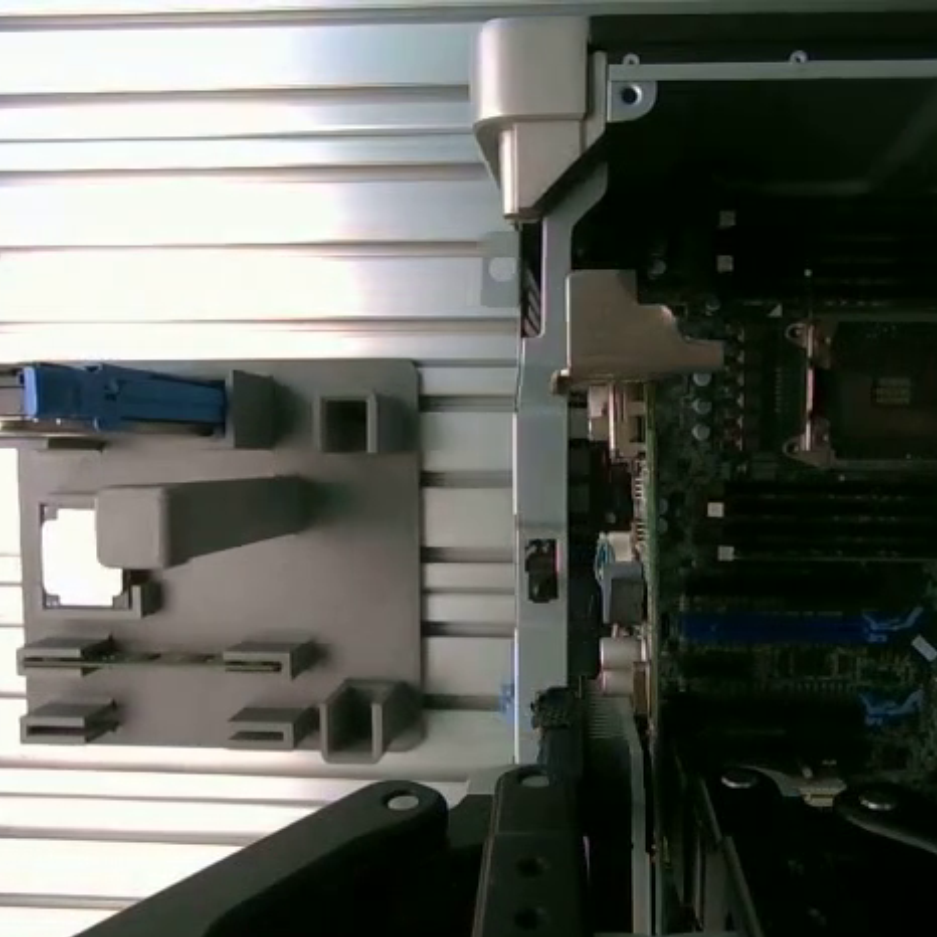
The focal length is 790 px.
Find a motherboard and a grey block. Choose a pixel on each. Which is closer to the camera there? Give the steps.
Motherboard: at (911, 511), depth ≈ 38.2 cm
Grey block: at (151, 527), depth ≈ 27.6 cm
Comparison: 27.6 < 38.2
Closer to the camera: grey block
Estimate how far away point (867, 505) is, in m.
0.38
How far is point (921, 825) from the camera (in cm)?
9.5
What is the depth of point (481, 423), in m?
0.41
